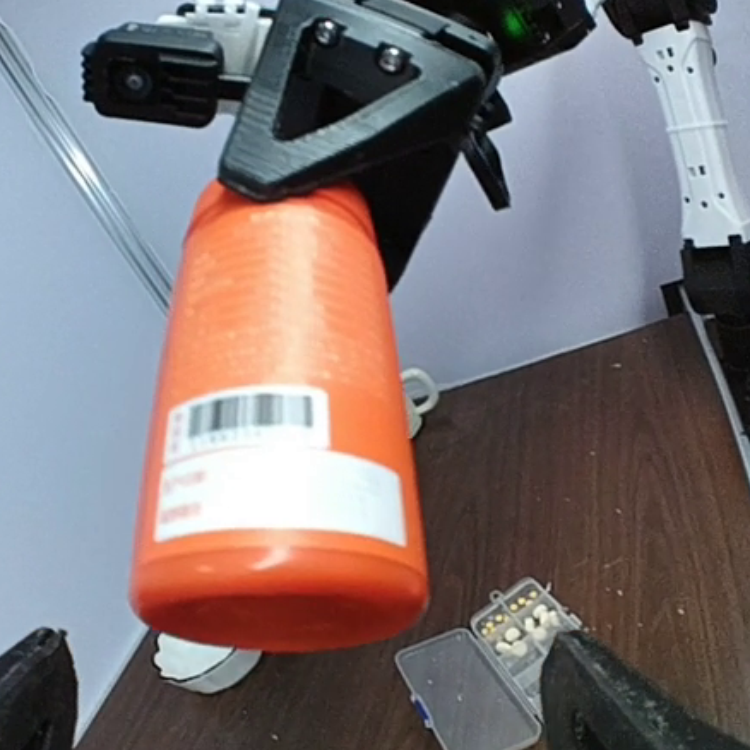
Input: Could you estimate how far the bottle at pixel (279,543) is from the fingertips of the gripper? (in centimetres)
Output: 3.3 cm
